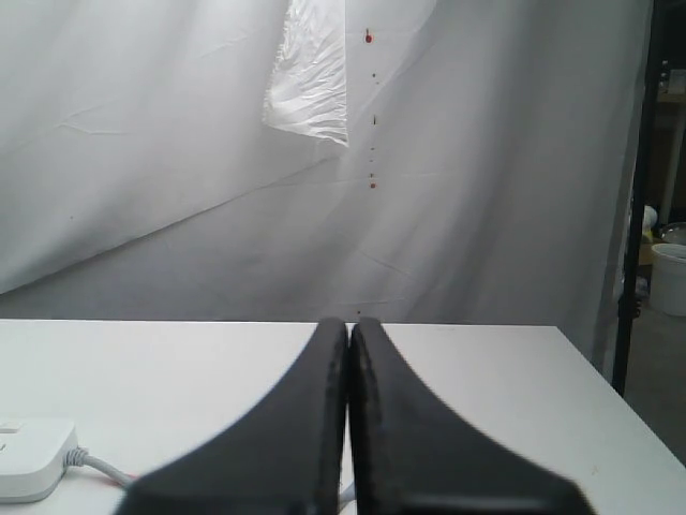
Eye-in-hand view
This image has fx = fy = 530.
Question: lateral/vertical alignment correction for the power strip
Options: left by 23 cm; up by 22 cm | right by 23 cm; down by 22 cm | left by 23 cm; down by 22 cm | right by 23 cm; up by 22 cm
Answer: left by 23 cm; down by 22 cm

Question: How far to go forward till I'm level with the power strip?
Options: 23 cm | 14 cm
Answer: 23 cm

